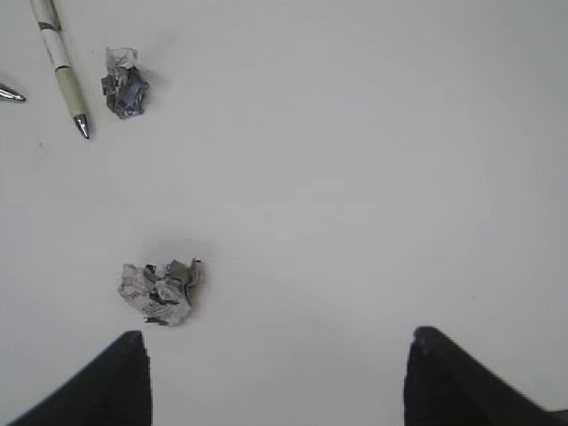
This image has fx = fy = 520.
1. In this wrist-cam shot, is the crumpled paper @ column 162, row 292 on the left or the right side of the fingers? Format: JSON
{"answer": "left"}
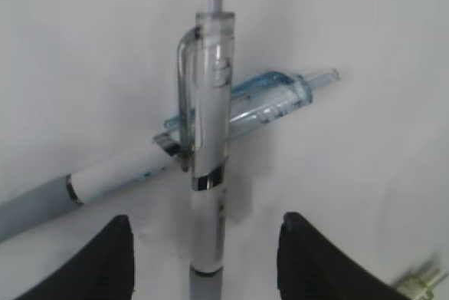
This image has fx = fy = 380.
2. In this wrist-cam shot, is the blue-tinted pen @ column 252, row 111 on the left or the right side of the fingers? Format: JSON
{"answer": "right"}
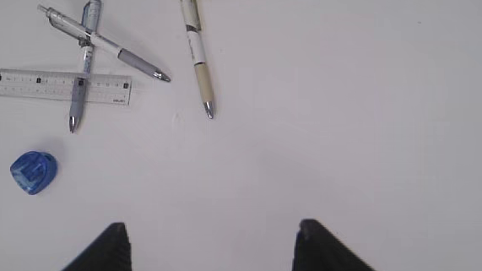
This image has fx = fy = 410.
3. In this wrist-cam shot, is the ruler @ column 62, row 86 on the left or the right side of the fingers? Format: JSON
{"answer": "left"}
